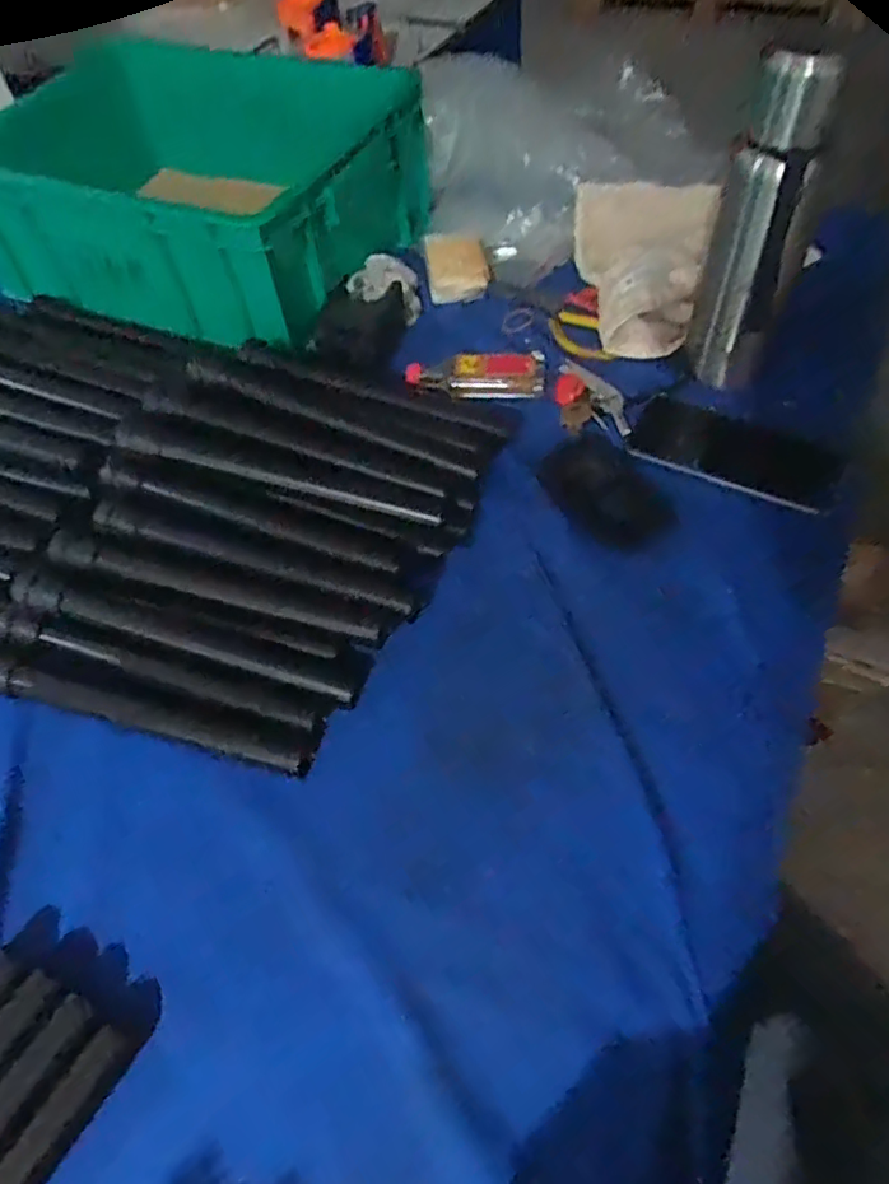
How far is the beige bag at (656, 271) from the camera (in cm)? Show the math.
Edge pixels: (644, 181), (644, 360)
True size ≈ 16.9 cm
Size in the image = 360 - 181 = 179 px
Focal length ≈ 750 px
Distance = focal length * true size / size in the image = 750 * 16.9 / 179 = 70.8 cm
